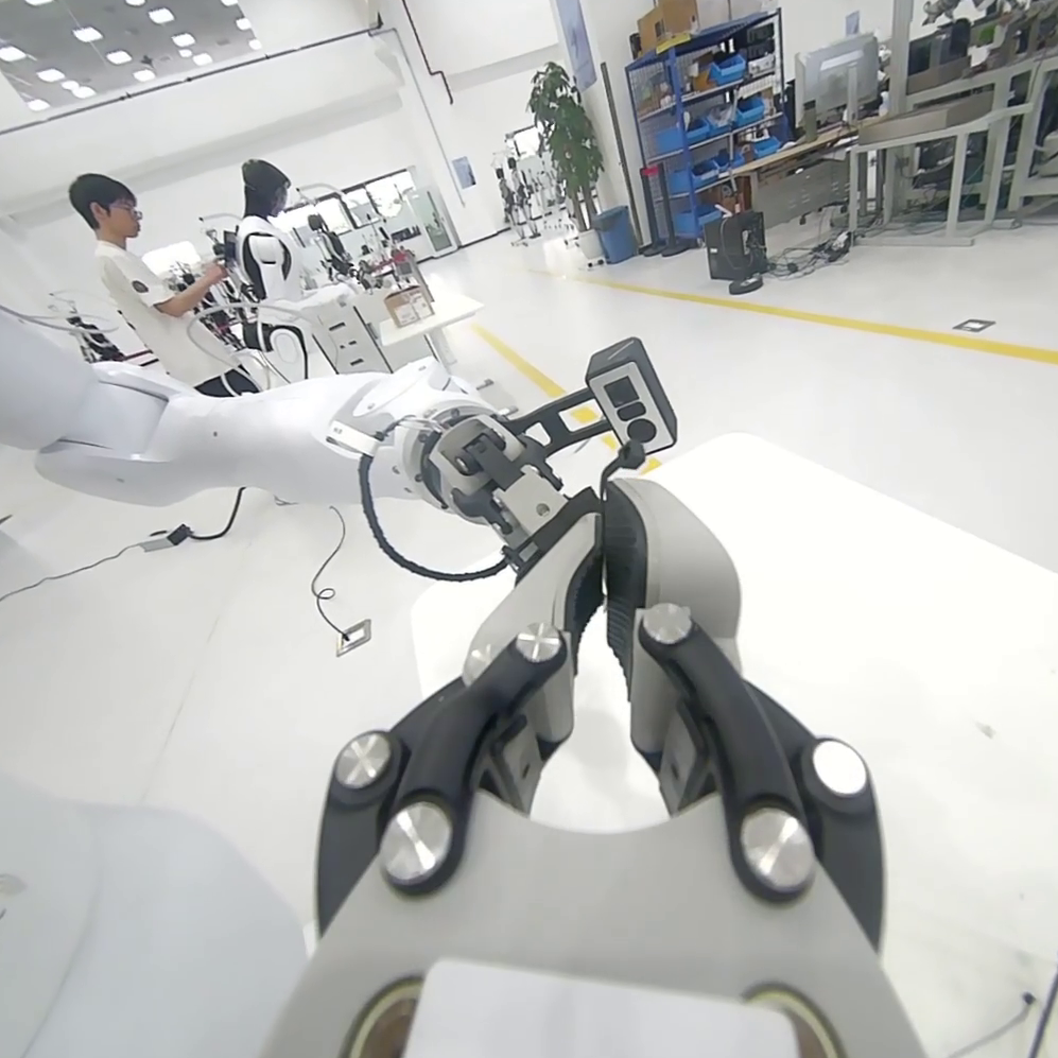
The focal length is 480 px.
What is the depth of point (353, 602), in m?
1.850
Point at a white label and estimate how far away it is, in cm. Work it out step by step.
Pixel: (497, 1035)
Edge pixels: (411, 1033), (793, 1033)
Size in pixels = 793 - 411 = 382 px
Actual size ≈ 3.5 cm
Depth = focal length · actual size / size in pixels = 480 · 3.5 / 382 = 4.4 cm
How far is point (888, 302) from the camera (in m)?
2.541
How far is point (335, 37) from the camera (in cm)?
488.7
